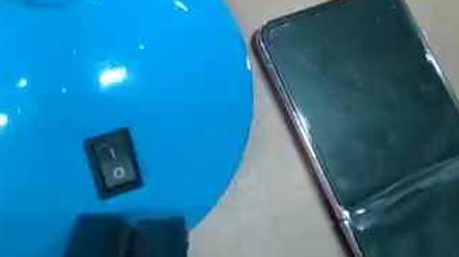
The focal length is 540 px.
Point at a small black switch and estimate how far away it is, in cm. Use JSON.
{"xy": [109, 151], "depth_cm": 19.0}
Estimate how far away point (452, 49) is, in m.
0.248
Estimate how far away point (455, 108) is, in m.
0.232
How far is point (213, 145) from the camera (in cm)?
20.4
